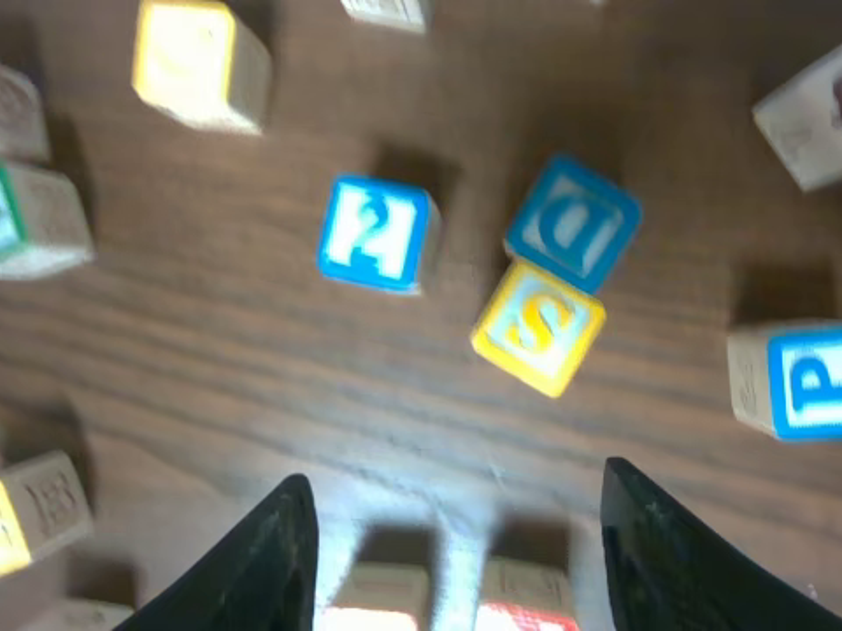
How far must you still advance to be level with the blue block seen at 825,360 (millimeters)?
67 millimeters

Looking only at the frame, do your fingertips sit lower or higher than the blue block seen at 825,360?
lower

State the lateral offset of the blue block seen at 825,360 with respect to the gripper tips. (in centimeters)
right 10.6 centimeters

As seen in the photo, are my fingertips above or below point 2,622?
above

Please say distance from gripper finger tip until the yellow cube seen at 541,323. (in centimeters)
8.2 centimeters

